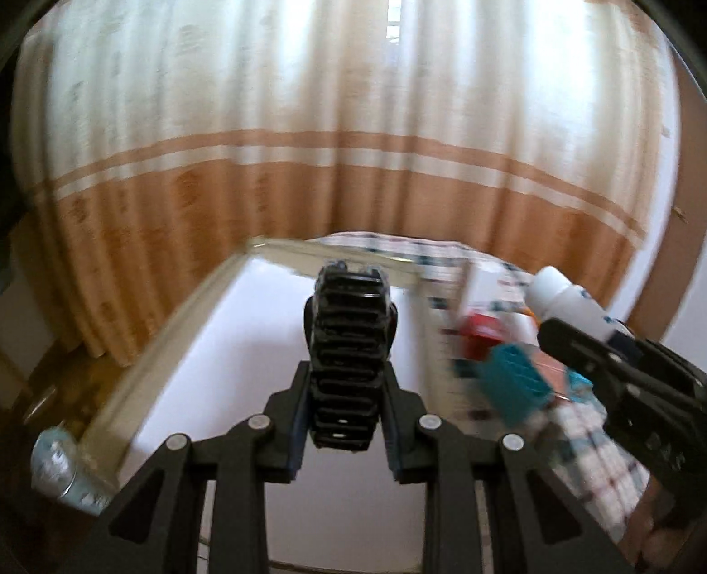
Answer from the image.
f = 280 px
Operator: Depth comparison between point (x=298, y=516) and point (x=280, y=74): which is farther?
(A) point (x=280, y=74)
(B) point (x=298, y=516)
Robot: (A) point (x=280, y=74)
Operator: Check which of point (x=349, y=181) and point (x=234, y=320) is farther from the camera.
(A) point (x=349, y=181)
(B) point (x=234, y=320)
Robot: (A) point (x=349, y=181)
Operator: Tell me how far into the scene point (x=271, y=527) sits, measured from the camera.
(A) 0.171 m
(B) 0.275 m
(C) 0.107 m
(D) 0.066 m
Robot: (C) 0.107 m
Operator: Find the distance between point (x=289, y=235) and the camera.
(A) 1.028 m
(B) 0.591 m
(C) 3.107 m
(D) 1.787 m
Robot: (B) 0.591 m
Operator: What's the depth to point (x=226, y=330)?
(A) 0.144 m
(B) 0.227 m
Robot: (B) 0.227 m
